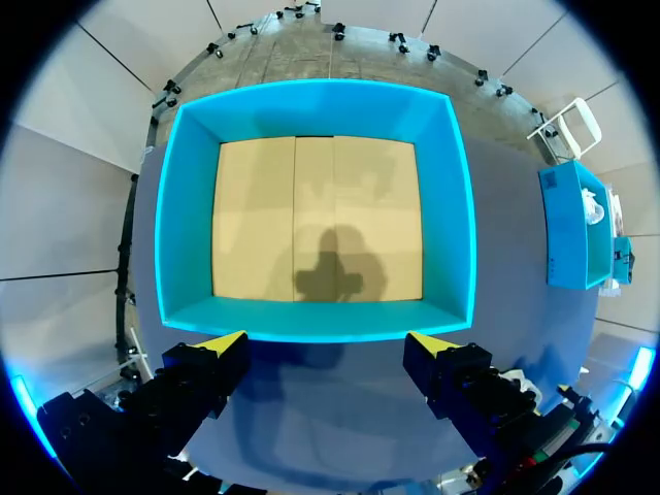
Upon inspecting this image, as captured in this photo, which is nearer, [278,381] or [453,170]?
[453,170]

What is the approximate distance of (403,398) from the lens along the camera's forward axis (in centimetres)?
34.4

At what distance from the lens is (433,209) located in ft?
0.97

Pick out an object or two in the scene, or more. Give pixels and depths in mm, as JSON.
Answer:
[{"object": "shoebox", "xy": [316, 320], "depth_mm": 252}]

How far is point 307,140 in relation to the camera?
0.34 m

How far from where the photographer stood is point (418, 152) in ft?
1.07

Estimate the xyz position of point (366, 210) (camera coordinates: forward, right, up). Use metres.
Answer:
(0.340, 0.061, 0.067)

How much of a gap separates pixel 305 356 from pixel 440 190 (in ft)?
1.10

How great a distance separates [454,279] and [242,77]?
5.822 ft

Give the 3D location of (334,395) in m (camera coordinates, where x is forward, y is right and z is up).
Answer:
(0.343, 0.012, -0.265)

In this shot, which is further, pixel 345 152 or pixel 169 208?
pixel 345 152

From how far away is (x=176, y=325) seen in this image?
20.3 cm

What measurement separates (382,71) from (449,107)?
147.5 centimetres

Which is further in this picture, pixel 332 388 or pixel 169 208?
pixel 332 388

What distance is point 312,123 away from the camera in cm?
29.9

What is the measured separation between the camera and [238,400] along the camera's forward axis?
34.2 centimetres

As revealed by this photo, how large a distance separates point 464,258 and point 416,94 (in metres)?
0.21

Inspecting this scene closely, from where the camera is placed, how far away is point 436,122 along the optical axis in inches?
9.47
